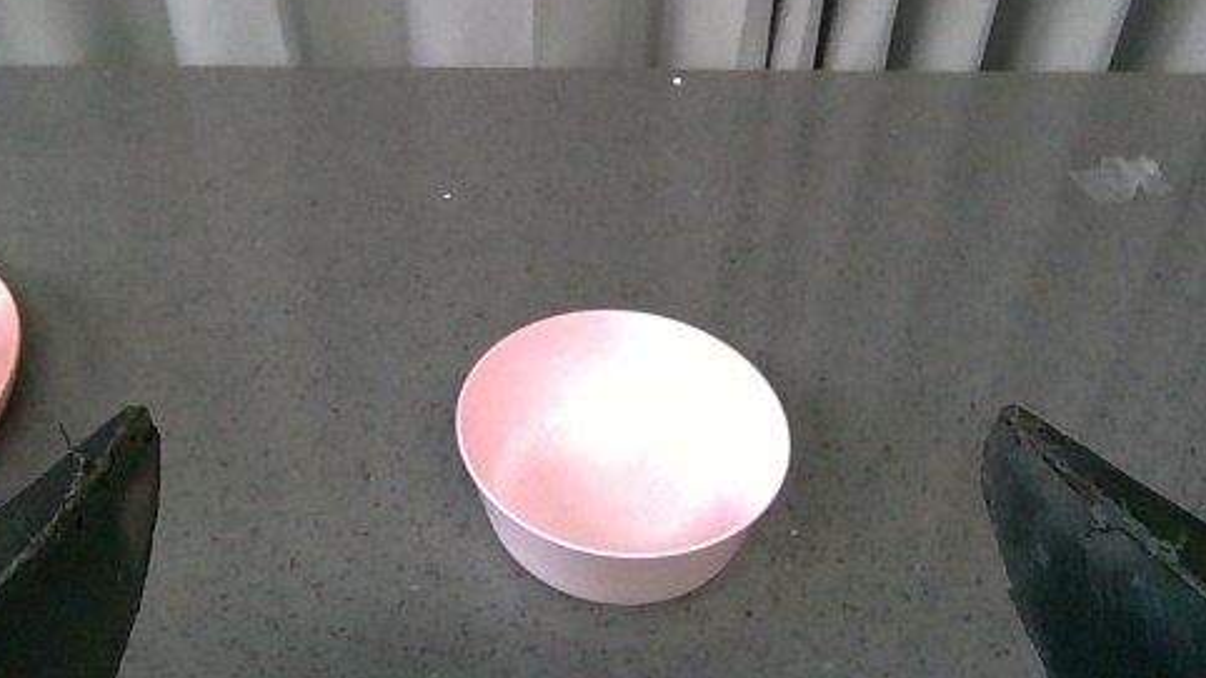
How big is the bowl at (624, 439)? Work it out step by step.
Actual span ≈ 12.0 cm
Opposite edges: (569, 313), (689, 588)
Apparent span = sqrt((689 - 569)^2 + (588 - 313)^2) = 300 px
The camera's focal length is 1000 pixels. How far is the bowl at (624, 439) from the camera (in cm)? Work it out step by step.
Depth = focal length * actual span / apparent span = 1000 * 12.0 / 300 = 40.0 cm
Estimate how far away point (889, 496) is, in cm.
39.2
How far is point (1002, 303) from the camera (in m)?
0.494
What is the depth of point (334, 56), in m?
0.737
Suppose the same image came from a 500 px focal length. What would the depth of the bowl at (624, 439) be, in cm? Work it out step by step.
Depth = focal length * actual span / apparent span = 500 * 12.0 / 300 = 20.0 cm
